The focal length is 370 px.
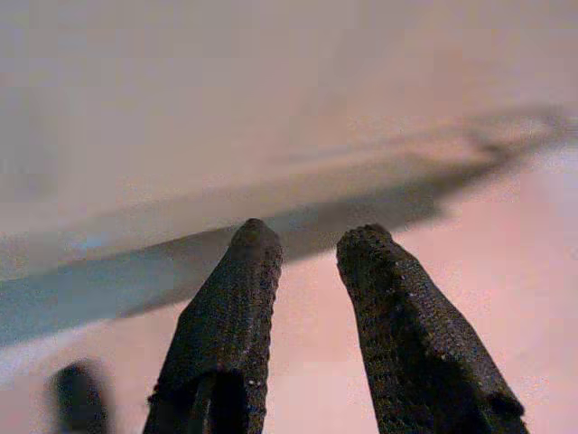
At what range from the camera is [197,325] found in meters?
0.06

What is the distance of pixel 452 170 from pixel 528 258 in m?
0.29

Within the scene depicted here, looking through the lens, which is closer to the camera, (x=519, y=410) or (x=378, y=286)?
(x=519, y=410)

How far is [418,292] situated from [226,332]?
37 millimetres

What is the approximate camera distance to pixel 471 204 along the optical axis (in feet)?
2.83

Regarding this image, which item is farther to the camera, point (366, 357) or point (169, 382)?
point (366, 357)

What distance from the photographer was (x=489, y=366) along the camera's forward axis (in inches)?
2.32

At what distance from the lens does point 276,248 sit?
9.2cm

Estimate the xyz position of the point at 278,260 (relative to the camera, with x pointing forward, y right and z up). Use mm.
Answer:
(95, -2, -12)

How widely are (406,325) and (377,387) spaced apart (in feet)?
0.05

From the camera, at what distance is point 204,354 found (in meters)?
0.06

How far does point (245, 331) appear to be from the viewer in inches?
2.50

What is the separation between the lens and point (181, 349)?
62mm

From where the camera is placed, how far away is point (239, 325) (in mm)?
64

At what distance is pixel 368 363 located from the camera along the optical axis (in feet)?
0.25

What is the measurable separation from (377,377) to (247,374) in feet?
0.09

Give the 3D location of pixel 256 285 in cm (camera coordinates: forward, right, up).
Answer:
(7.2, -0.6, -1.4)

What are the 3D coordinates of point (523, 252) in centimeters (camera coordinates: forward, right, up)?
(85.5, 56.3, -9.1)
